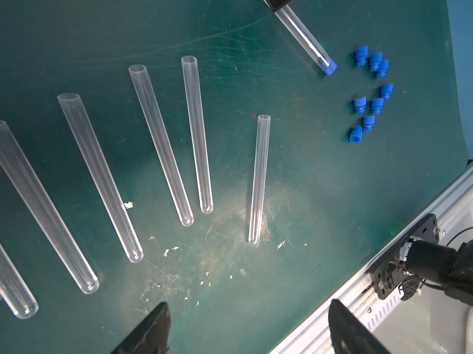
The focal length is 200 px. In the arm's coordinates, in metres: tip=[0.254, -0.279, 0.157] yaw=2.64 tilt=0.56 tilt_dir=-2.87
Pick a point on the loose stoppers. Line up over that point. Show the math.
Loose stoppers: pixel (377, 105)
Spot straight below the gripper: (198, 222)
Offset right in the image ~ 0.281 m
Offset up in the image ~ 0.147 m
Image right, in the arm's axes = (cos(yaw), sin(yaw)) = (cos(2.64), sin(2.64)) = (-0.877, 0.481)
Image up, in the arm's axes = (-sin(yaw), cos(yaw)) = (-0.481, -0.877)
Move = offset right * image right + offset up * image up = 0.281 * (-0.877, 0.481) + 0.147 * (-0.481, -0.877) = (-0.317, 0.006) m
New position = tip + move = (0.254, -0.279) + (-0.317, 0.006) = (-0.063, -0.273) m
Distance to move = sqrt((-0.317)**2 + 0.006**2) = 0.317 m
Already lined up (within 0.02 m)? 0.317 >= 0.02, so no
